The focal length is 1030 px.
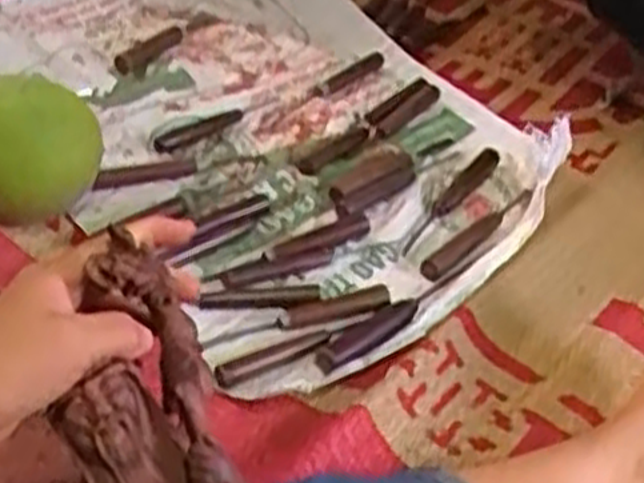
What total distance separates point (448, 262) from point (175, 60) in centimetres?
40.1

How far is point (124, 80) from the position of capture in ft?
3.66

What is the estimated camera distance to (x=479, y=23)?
52.78 inches

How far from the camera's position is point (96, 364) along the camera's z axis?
1.586ft

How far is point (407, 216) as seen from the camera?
1006 mm

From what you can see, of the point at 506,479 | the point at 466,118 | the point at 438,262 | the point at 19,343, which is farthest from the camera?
the point at 466,118

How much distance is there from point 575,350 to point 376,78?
423 millimetres

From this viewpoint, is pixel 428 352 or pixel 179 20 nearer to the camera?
pixel 428 352

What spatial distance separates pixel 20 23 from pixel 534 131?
0.57 m

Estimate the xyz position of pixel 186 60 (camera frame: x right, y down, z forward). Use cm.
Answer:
(-15.2, -20.2, 115.5)

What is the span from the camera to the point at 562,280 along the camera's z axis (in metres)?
0.97

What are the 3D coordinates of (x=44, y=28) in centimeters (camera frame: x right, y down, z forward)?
(-30.9, -23.7, 115.5)

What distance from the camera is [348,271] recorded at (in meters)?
0.96

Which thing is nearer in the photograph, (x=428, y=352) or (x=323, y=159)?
(x=428, y=352)

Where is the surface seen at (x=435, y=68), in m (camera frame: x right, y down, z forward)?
(0.128, -0.194, 1.159)

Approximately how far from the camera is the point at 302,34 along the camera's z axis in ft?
3.92

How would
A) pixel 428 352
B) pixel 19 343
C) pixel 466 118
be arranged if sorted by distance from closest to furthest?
pixel 19 343 → pixel 428 352 → pixel 466 118

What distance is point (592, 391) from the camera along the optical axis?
0.92 m

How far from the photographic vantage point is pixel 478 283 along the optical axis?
3.062ft

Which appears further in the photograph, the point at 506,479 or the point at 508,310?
the point at 508,310

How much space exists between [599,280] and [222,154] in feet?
1.29

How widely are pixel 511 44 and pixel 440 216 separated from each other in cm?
36.4

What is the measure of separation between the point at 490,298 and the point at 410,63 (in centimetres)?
35.5
